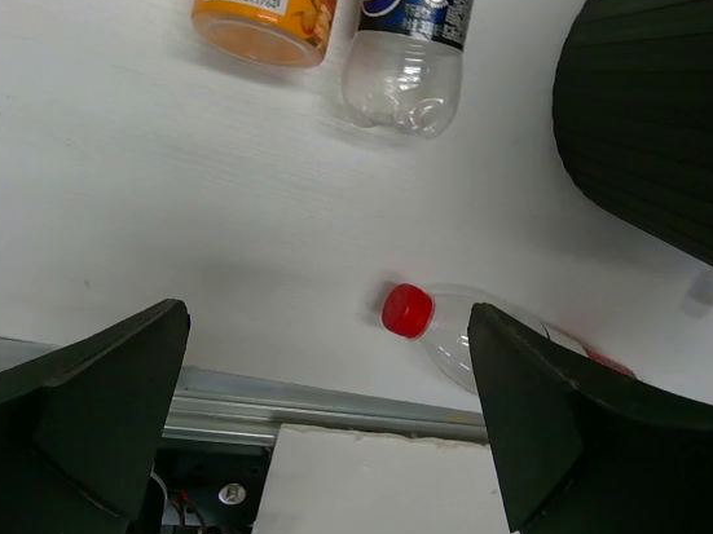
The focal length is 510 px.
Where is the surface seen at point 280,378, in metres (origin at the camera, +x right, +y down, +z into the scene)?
(-0.054, 0.078, 0.357)

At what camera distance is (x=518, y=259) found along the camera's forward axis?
36.0 cm

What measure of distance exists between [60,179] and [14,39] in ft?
0.241

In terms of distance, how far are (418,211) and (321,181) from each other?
0.067 metres

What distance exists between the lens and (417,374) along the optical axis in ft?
1.242

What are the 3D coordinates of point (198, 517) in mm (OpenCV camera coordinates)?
(-118, 188, 378)

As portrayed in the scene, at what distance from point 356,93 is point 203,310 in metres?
0.167

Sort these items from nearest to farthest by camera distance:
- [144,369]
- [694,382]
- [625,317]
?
[144,369] → [625,317] → [694,382]

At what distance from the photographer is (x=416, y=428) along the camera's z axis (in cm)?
40.1

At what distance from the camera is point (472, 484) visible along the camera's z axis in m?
0.427

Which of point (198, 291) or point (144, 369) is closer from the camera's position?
point (144, 369)

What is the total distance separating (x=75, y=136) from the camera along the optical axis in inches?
10.74

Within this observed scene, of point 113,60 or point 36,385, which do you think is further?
point 113,60

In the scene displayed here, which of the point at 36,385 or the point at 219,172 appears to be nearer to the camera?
the point at 36,385

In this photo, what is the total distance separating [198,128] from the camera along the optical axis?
0.934ft

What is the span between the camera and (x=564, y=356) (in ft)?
0.330

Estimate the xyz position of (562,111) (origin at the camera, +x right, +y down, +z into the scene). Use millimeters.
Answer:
(127, -96, 314)

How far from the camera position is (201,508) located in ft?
1.233

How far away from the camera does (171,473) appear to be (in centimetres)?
35.8

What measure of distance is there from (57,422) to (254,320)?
9.89 inches

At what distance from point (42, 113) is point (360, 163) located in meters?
0.179

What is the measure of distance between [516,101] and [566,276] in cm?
13.4

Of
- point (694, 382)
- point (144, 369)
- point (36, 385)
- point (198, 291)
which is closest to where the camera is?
point (36, 385)
